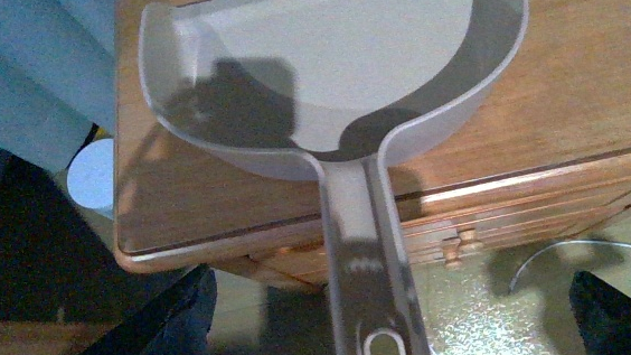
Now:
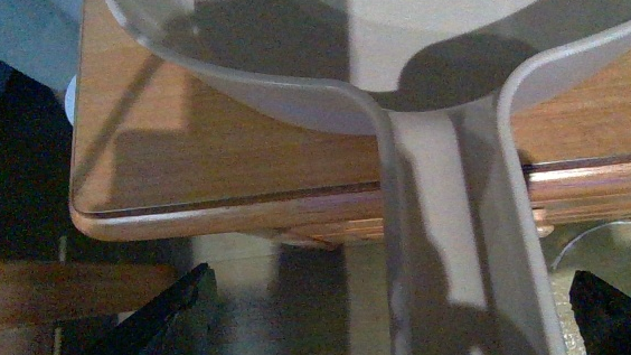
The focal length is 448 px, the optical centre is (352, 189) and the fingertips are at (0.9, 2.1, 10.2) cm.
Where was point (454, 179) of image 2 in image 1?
[363, 201]
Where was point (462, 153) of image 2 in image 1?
[368, 186]
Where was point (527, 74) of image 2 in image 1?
[393, 136]
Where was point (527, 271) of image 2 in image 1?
[395, 250]
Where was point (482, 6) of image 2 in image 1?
[388, 90]
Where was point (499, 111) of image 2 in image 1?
[378, 161]
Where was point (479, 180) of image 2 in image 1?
[377, 202]
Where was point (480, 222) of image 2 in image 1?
[377, 225]
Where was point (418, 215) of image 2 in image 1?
[342, 226]
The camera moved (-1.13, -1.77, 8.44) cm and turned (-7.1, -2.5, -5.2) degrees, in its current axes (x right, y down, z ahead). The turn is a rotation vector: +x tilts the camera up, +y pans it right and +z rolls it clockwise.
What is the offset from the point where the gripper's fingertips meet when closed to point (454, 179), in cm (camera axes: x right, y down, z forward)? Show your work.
Match in image 1: (363, 201)
Lens distortion: small
Without the rotation = (363, 201) rotated by (7.1, 2.5, 5.2) degrees = (384, 147)
Parallax in x = 384 - 454 = -70 px
Pixels from centre = 384 - 352 = 32 px
Depth = (focal length · move right - pixels from centre · move ahead) / parallax = (448 · (-1.13) - 32 · 8.44) / (-70) = (-506.24 - 270.08) / (-70) = -776.32 / (-70) = 11.1 cm
Right of the camera = (x - centre x) · depth / focal length = (454 - 352) · 11.1 / 448 = 2.5 cm
Down from the camera = (y - centre y) · depth / focal length = (179 - 189) · 11.1 / 448 = -0.2 cm
Offset = (right, down, depth) - fingertips = (2.5, -0.2, 11.1) - (0.9, 2.1, 10.2) = (1.6, -2.3, 0.9) cm
Between the fingers? no
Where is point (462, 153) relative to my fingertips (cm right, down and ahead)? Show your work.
Match in image 1: (368, 186)
Lens distortion: small
Without the rotation = (368, 186) rotated by (7.1, 2.5, 5.2) degrees = (391, 133)
Parallax in x = 391 - 462 = -71 px
Pixels from centre = 391 - 352 = 39 px
Depth = (focal length · move right - pixels from centre · move ahead) / parallax = (448 · (-1.13) - 39 · 8.44) / (-71) = (-506.24 - 329.16) / (-71) = -835.4 / (-71) = 11.8 cm
Right of the camera = (x - centre x) · depth / focal length = (462 - 352) · 11.8 / 448 = 2.9 cm
Down from the camera = (y - centre y) · depth / focal length = (153 - 189) · 11.8 / 448 = -0.9 cm
Offset = (right, down, depth) - fingertips = (2.9, -0.9, 11.8) - (0.9, 2.1, 10.2) = (2.0, -3.0, 1.6) cm
Between the fingers? no
